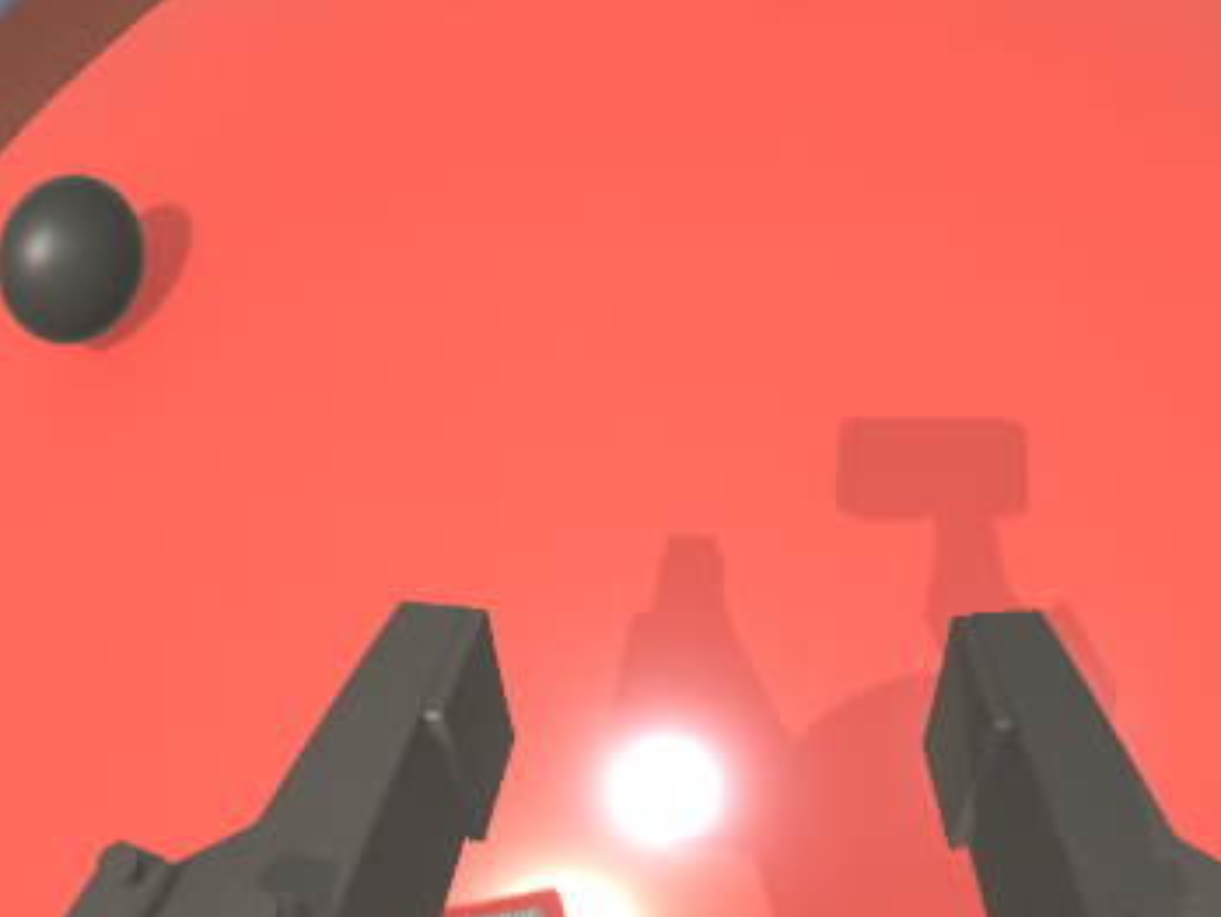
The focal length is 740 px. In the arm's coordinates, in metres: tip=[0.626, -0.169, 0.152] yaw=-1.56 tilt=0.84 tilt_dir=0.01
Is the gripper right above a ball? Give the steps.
Ball: at (71, 260)
Where the gripper would land if it went straight down: (720, 719)
Gap right in the image: about -0.230 m
Gap up in the image: about 0.118 m
Image right, in the arm's axes = (cos(yaw), sin(yaw)) = (cos(-1.56), sin(-1.56)) = (0.011, -1.000)
Image up, in the arm's axes = (-sin(yaw), cos(yaw)) = (1.000, 0.011)
Move = gap right * image right + gap up * image up = -0.230 * (0.011, -1.000) + 0.118 * (1.000, 0.011) = (0.115, 0.231) m
New position = tip + move = (0.626, -0.169) + (0.115, 0.231) = (0.741, 0.062) m
Distance to move = sqrt(0.115^2 + 0.231^2) = 0.258 m
Lined up (within 0.02 m)? 0.258 >= 0.02, so no
